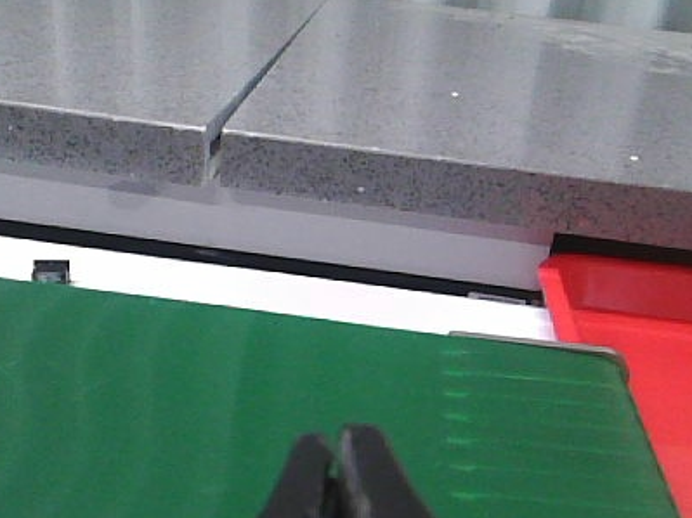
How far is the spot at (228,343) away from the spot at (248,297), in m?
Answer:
0.185 m.
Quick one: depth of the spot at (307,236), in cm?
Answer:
56.5 cm.
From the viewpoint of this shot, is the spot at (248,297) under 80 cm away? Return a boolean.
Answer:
True
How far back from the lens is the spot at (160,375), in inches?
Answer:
13.0 in.
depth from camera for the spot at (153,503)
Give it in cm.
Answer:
26.8 cm.
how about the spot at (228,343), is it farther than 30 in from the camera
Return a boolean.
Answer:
False
